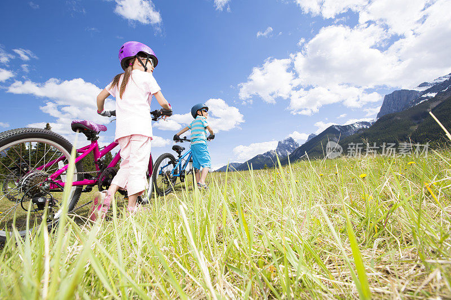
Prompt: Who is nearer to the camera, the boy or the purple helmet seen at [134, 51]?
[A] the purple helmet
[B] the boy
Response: A

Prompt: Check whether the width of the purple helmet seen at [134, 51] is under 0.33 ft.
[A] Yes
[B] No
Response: B

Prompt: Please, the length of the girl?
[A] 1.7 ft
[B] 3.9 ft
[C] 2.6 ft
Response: B

